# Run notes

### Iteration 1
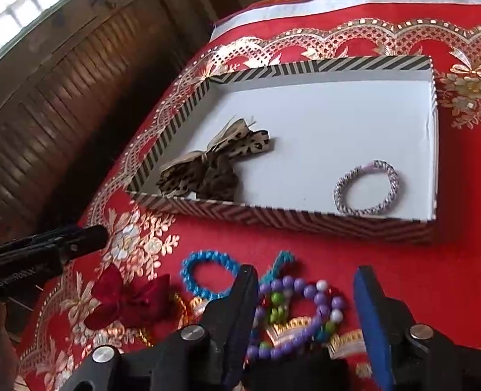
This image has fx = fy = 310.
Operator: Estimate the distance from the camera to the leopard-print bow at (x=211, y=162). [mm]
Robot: approximately 338 millimetres
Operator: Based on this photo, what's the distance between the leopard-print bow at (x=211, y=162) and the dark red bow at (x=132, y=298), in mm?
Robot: approximately 167 millimetres

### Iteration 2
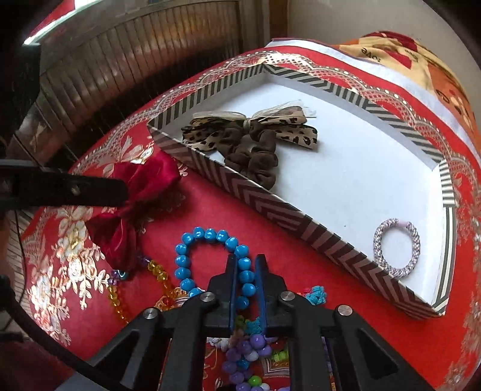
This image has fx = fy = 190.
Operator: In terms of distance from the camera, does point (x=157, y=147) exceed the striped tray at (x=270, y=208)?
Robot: yes
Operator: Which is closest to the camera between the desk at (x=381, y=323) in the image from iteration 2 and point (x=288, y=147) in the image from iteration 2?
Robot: the desk at (x=381, y=323) in the image from iteration 2
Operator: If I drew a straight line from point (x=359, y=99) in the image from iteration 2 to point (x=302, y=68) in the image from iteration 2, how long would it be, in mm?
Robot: approximately 149 millimetres
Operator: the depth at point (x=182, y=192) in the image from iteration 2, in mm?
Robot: approximately 162 millimetres
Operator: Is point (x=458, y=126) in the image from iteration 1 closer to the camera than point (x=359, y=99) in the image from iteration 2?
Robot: no
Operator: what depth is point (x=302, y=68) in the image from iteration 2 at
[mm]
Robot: approximately 263 millimetres
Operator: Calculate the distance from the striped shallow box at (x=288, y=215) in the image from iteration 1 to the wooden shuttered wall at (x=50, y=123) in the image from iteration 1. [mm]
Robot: approximately 515 millimetres
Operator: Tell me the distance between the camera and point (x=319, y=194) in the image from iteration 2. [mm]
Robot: approximately 151 millimetres
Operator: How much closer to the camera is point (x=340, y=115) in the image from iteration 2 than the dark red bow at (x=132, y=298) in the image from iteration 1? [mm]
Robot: 67 millimetres
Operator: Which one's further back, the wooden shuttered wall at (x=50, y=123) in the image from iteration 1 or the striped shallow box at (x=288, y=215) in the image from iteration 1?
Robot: the wooden shuttered wall
